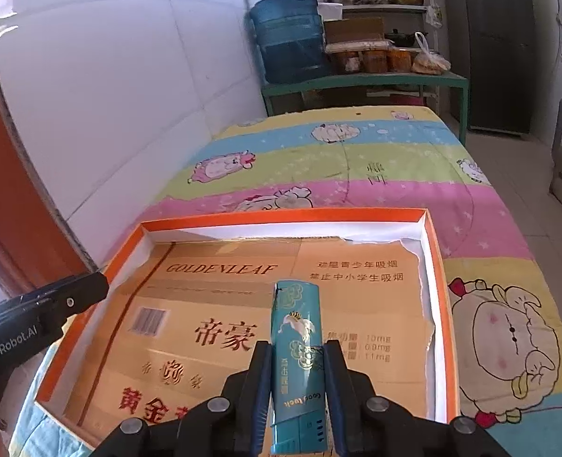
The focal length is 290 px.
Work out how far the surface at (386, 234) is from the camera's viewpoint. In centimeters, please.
The surface at (386, 234) sits about 24 cm away.
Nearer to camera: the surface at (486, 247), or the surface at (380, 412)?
I'd say the surface at (380, 412).
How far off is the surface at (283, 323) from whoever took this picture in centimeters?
Roughly 12 cm from the viewpoint.
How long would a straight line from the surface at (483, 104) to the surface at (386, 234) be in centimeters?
Roughly 210 cm in a straight line.
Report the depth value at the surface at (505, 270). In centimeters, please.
Depth: 19 cm.
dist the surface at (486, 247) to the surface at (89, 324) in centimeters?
It comes to 38 cm.
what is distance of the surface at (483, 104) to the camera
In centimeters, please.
That's 156 cm.
